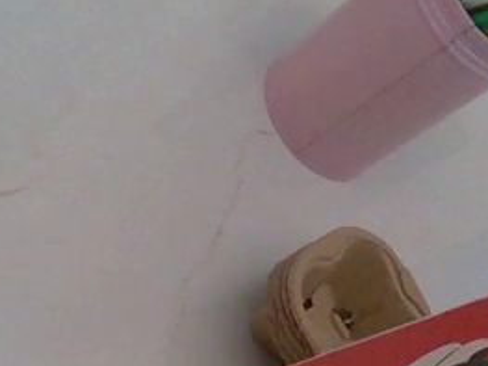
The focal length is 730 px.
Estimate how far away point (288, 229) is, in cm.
49.0
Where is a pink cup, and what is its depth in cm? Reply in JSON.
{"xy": [399, 56], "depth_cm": 43.8}
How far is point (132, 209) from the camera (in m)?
0.416
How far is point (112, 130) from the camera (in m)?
0.427
